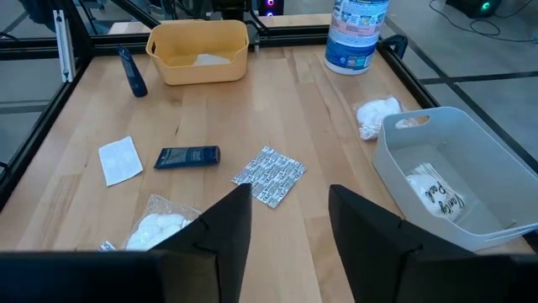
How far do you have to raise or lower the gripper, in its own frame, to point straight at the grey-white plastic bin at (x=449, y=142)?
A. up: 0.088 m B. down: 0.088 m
B

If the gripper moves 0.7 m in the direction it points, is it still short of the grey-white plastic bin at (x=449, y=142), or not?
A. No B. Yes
A

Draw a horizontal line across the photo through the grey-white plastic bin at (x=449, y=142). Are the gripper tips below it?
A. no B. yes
B

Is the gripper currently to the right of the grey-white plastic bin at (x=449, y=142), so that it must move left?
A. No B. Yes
A

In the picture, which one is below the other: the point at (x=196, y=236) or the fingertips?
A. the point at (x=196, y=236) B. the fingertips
A

